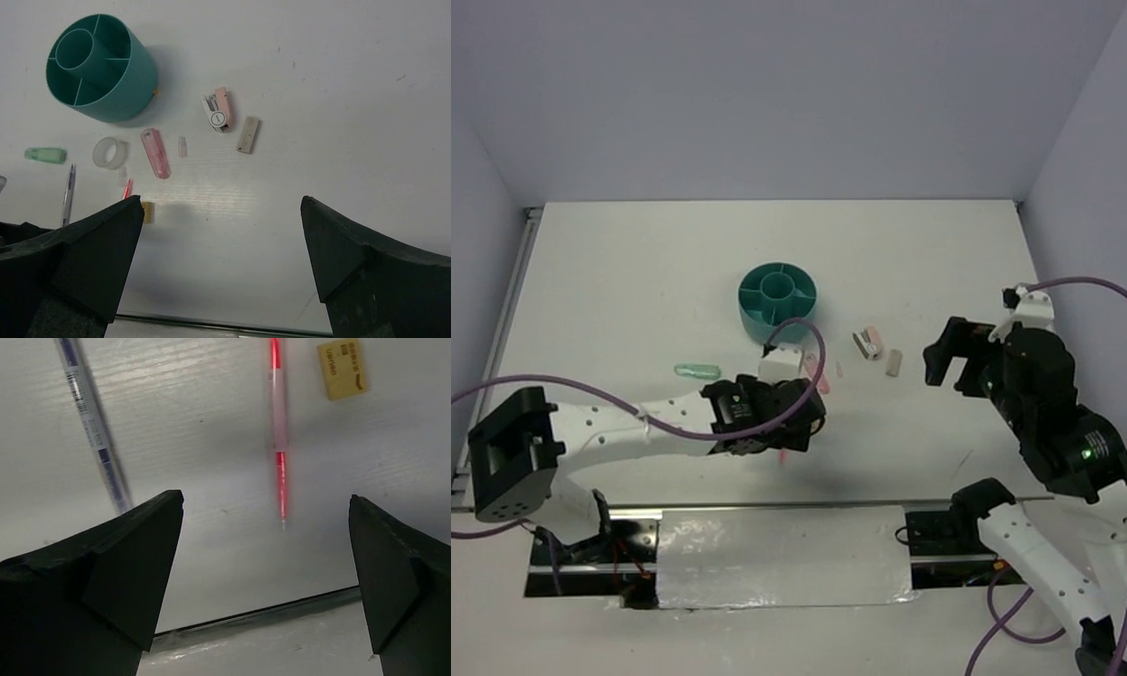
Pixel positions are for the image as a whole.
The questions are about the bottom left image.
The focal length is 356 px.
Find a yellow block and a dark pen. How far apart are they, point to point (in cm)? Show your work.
Yellow block: at (342, 368), depth ~ 19.8 cm
Dark pen: at (83, 400), depth ~ 20.4 cm
Gap in the image plane ~ 14.9 cm
Depth gap = 20.4 - 19.8 = 0.6 cm
Distance = sqrt(gap in the image plane**2 + depth gap**2) = sqrt(14.9**2 + 0.6**2) = 14.9 cm
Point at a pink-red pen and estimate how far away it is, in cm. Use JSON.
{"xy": [276, 396], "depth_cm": 21.1}
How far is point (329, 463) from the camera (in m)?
0.223
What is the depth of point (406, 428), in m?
0.221
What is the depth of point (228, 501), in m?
0.225
